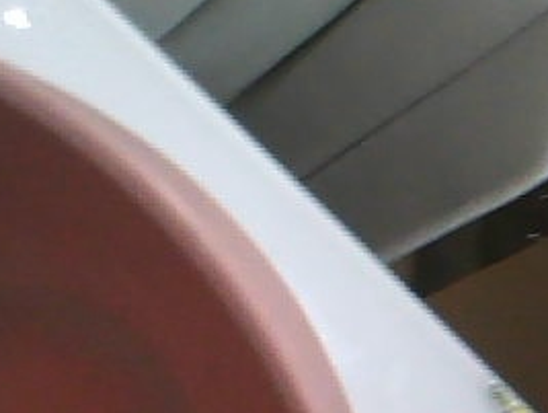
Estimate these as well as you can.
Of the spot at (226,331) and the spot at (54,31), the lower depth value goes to the spot at (226,331).
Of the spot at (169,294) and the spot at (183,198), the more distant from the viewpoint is the spot at (169,294).
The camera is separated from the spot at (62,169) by 14.4 cm.
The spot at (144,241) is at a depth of 14.8 cm.
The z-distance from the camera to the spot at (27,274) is 16.3 cm.
